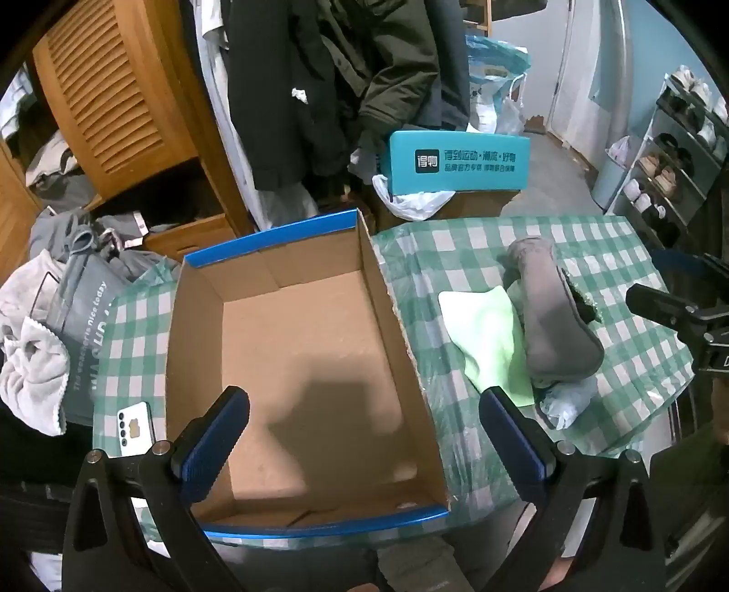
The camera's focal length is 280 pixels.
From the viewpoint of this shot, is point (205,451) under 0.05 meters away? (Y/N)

N.

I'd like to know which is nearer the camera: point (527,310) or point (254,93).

point (527,310)

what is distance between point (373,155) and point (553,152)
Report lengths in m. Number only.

1.50

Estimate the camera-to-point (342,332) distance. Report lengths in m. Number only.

0.38

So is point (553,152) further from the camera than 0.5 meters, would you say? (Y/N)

Y.

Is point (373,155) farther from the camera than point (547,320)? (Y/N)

Y.

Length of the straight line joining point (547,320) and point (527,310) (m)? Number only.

0.03

